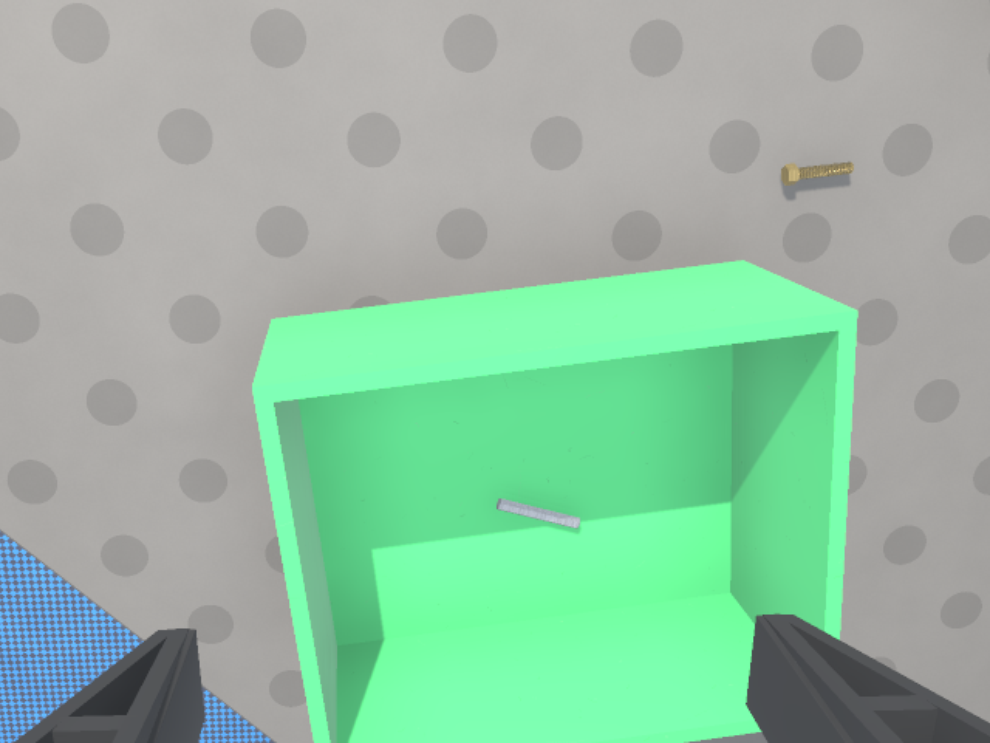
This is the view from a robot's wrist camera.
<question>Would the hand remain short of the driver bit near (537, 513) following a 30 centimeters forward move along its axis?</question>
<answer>No.</answer>
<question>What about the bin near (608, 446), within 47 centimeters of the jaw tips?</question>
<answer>Yes.</answer>
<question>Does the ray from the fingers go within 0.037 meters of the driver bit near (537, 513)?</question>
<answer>No.</answer>
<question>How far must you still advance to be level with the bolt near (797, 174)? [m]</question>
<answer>0.197</answer>
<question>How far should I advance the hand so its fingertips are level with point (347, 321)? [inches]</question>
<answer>7.1</answer>
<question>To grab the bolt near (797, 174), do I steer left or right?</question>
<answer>right</answer>
